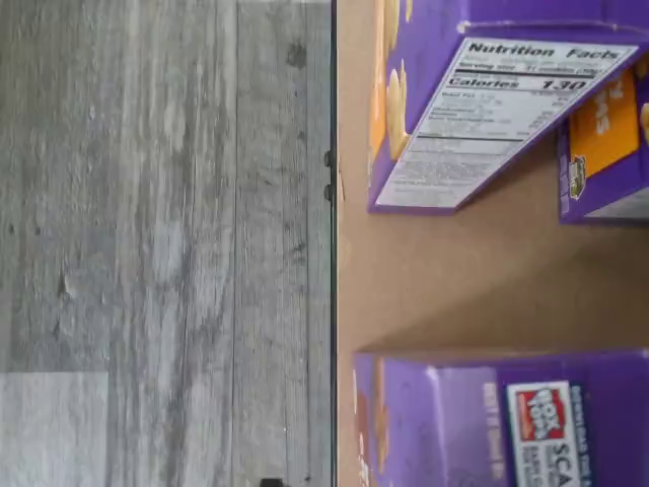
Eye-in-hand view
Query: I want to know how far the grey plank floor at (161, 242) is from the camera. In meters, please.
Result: 0.392 m.
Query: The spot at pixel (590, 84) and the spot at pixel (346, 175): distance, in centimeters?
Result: 18.4 cm.
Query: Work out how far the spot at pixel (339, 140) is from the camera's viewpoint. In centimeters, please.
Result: 34.0 cm.
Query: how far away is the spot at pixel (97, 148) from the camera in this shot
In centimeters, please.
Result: 39.8 cm.
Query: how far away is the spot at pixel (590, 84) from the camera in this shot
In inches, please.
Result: 6.4 in.
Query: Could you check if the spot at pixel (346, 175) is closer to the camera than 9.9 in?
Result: No.
